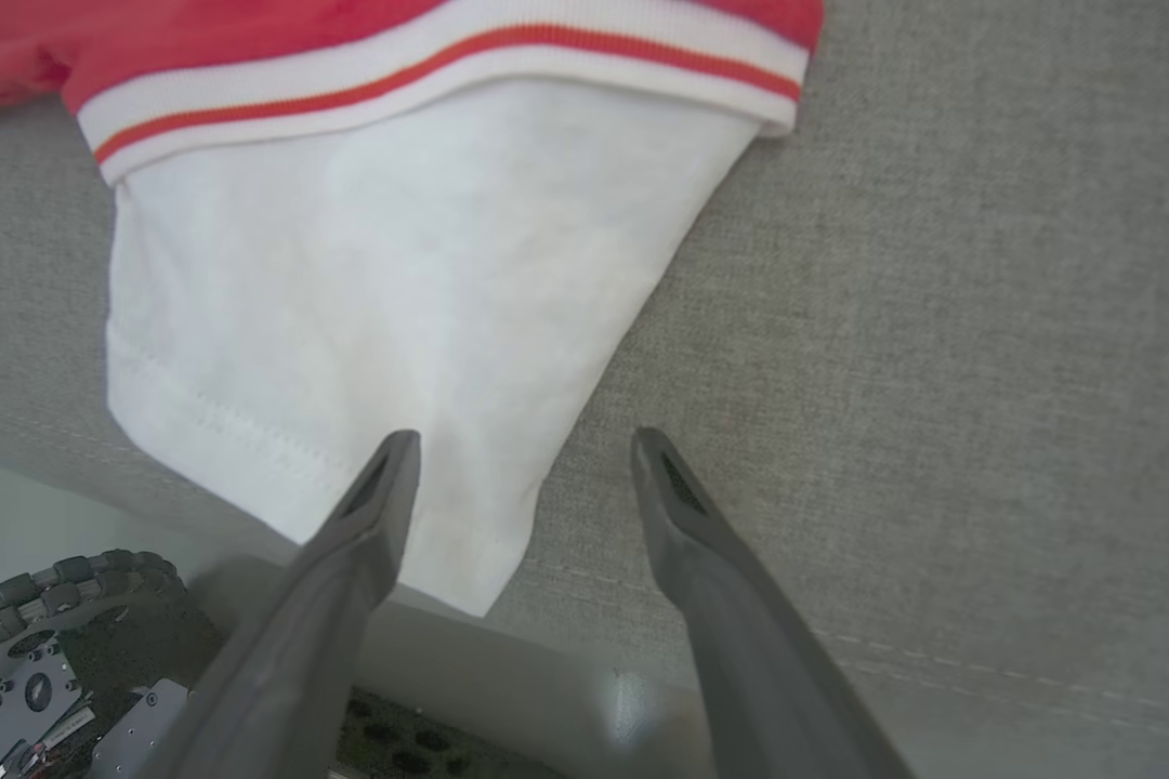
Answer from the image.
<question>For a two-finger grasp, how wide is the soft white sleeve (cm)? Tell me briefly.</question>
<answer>It's about 9.5 cm across.</answer>
